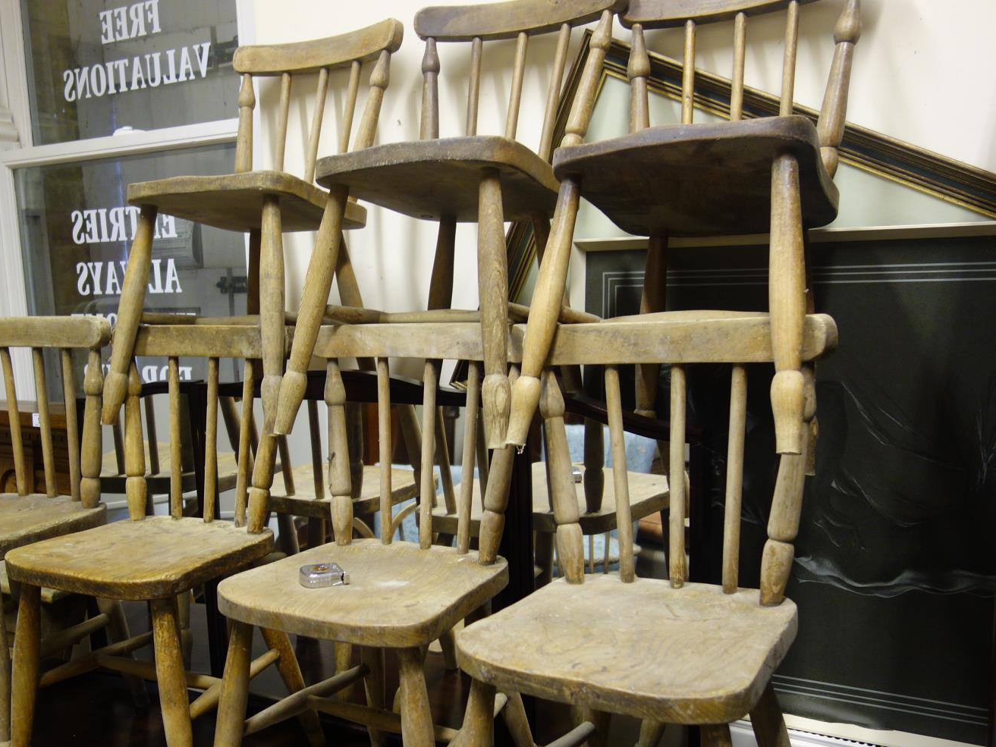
- Relative to the chair spindle at (734, 478), how far back does the window glass at (104, 233) sit in m? Reply in plain English.
- I'd say 1.10 meters.
- Which is nearer in depth, the chair seat at (634, 646) or point (74, 127)? Reply in plain English.
- The chair seat at (634, 646), it seems.
- What distance is point (817, 32) from the camera at in m? Reply in plain English.
- 1.46 meters from the camera.
- Point (722, 142) or point (884, 644): which one is nearer the camera? Reply in plain English.
- That's point (722, 142).
- Could you work out the distance between the chair seat at (634, 646) and the chair spindle at (734, 478) in m? Reply in plain English.
- 0.21 meters or so.
